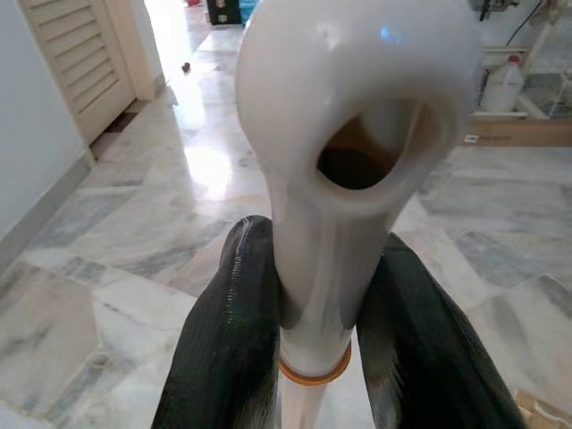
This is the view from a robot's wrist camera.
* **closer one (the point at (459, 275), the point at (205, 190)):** The point at (459, 275)
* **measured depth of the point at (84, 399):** 0.771 m
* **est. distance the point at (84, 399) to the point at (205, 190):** 0.738 m
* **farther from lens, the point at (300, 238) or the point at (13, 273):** The point at (13, 273)
